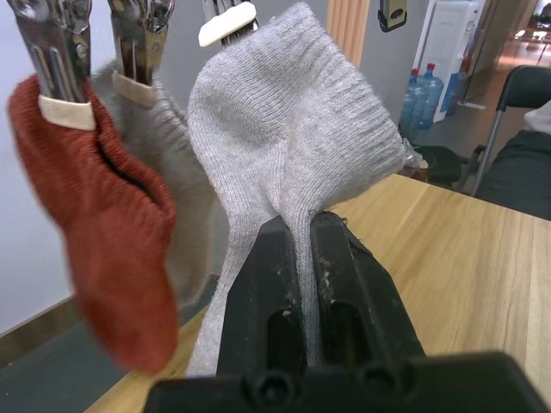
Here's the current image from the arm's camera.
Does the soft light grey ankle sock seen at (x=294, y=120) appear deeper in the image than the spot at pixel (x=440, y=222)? No
